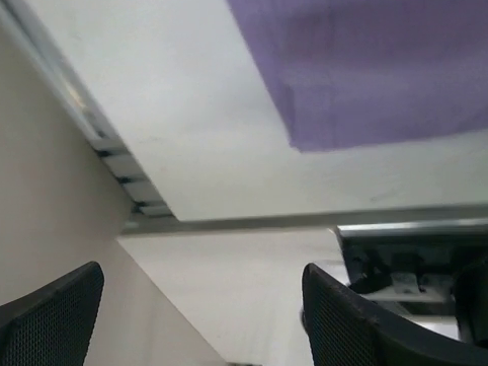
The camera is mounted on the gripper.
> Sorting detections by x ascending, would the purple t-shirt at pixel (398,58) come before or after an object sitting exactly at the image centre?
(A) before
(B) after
B
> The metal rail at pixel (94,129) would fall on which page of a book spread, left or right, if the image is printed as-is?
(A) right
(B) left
B
